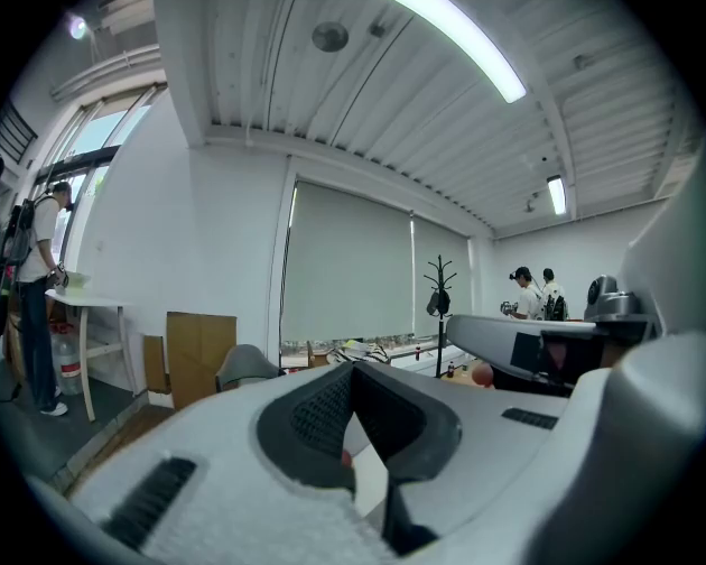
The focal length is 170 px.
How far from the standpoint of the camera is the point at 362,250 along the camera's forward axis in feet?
6.73

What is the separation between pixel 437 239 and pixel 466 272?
1057 mm

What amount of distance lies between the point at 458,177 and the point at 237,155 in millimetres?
2892

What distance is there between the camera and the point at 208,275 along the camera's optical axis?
1179 mm

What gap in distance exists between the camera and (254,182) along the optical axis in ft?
4.61

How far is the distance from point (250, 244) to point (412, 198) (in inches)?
90.69

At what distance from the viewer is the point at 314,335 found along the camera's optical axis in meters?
1.73

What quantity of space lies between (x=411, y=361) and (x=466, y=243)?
106.19 inches

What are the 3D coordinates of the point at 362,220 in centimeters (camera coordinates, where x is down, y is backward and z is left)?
(-80.1, -209.3, -12.3)

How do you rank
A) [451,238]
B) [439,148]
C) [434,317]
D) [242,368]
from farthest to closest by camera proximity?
[451,238] > [434,317] > [439,148] > [242,368]

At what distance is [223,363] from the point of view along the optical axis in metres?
1.02

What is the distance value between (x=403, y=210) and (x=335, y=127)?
4.846 feet

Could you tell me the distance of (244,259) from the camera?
132.9 cm

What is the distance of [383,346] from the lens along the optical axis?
2.13 metres

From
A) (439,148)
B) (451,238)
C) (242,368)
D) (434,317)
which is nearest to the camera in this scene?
(242,368)

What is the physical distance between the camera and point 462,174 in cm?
194.6

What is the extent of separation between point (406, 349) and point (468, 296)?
6.039 feet

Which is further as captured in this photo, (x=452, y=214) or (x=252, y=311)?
(x=452, y=214)

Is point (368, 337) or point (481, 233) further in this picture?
point (481, 233)

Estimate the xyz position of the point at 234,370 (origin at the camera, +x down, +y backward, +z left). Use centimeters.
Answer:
(69.1, -107.2, 91.8)

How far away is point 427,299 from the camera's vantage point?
2444mm

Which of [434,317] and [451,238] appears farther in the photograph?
[451,238]

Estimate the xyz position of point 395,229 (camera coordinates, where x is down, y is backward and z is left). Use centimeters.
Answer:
(-75.8, -230.7, -59.9)
